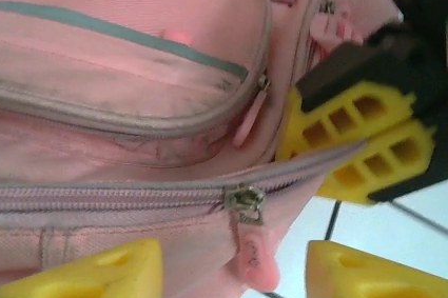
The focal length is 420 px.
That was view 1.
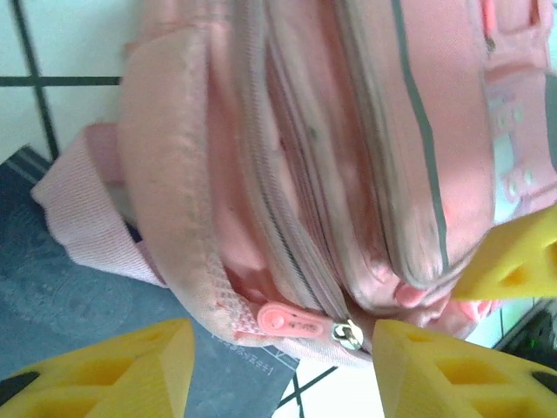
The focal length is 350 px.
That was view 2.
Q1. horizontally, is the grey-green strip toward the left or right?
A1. right

